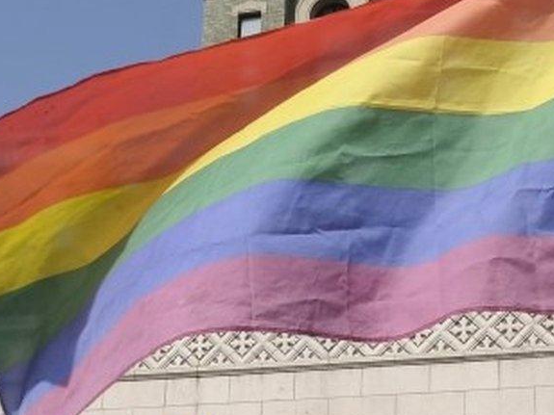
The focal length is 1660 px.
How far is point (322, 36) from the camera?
9847 mm

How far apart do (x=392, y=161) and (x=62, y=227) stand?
79.4 inches

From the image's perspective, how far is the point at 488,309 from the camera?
8.99 metres

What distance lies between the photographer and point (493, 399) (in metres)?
14.2

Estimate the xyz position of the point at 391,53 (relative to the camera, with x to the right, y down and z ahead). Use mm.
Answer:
(666, -896, 9624)

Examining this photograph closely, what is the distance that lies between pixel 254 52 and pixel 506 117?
5.20 ft

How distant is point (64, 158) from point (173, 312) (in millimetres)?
1285

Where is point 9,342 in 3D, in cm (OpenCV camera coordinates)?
(-158, 79, 978)

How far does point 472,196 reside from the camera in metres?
9.26

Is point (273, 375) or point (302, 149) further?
point (273, 375)

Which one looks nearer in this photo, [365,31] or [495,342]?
[365,31]

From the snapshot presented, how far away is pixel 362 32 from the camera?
32.1 ft

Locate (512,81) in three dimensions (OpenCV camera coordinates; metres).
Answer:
(1.35, -0.73, 9.51)

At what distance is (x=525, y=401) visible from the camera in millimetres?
14141

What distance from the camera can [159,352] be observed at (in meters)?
15.5

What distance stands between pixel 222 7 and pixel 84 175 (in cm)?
1651

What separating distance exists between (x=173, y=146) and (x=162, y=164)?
125mm

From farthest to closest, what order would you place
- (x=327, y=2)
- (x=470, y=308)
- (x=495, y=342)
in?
(x=327, y=2)
(x=495, y=342)
(x=470, y=308)

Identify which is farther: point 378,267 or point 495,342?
point 495,342

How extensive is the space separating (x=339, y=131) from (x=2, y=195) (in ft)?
6.83

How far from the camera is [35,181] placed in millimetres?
9933

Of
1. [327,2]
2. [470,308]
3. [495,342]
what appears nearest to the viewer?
[470,308]

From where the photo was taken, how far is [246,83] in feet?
32.6
